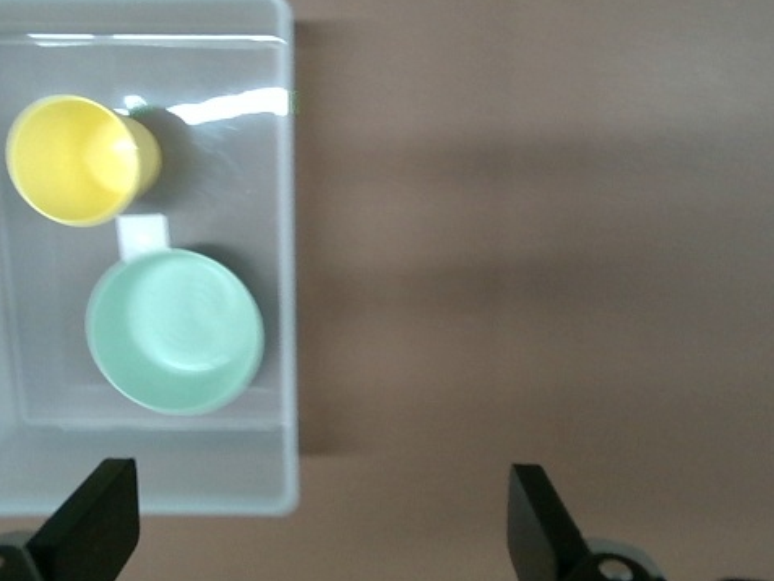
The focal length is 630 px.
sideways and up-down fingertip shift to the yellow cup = 19 cm left; 11 cm up.
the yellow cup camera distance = 44 cm.
